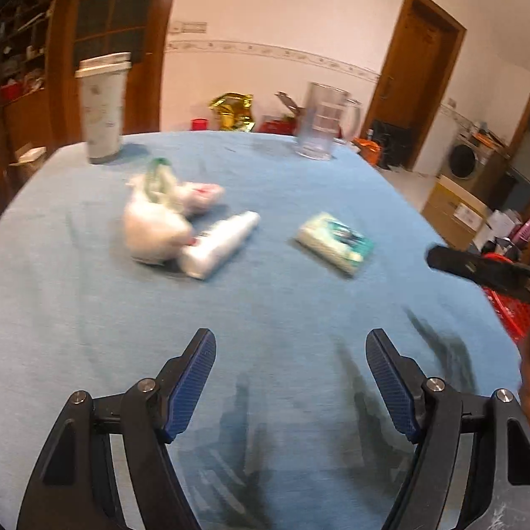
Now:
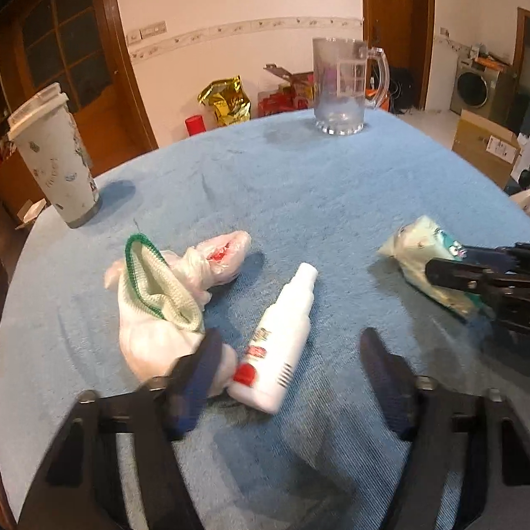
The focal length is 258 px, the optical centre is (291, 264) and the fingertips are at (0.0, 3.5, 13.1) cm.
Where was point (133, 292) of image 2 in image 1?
[147, 186]
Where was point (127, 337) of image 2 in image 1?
[134, 208]
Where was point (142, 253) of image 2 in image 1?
[165, 169]
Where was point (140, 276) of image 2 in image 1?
[155, 180]
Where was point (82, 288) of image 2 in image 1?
[92, 198]
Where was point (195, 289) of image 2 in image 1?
[183, 201]
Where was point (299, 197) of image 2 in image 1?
[262, 185]
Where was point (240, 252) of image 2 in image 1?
[216, 195]
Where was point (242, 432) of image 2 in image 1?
[180, 291]
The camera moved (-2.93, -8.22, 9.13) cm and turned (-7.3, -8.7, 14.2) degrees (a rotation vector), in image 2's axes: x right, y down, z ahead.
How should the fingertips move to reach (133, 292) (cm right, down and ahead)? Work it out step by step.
In image 1: (147, 186)
Lens distortion: too large to triangulate
Depth ≈ 12.4 cm
Right of the camera ≈ -8.9 cm
Down from the camera ≈ 1.5 cm
Offset = (right, down, depth) - fingertips = (-8.9, 1.5, 12.4) - (0.0, 3.5, 13.1) = (-8.9, -2.0, -0.7) cm
If I closed now, would that point be between the fingertips? no
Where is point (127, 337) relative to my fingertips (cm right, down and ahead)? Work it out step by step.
In image 1: (134, 208)
Lens distortion: too large to triangulate
Depth ≈ 11.1 cm
Right of the camera ≈ -8.6 cm
Down from the camera ≈ 3.8 cm
Offset = (right, down, depth) - fingertips = (-8.6, 3.8, 11.1) - (0.0, 3.5, 13.1) = (-8.6, 0.3, -2.0) cm
If I closed now, would that point be between the fingertips? no
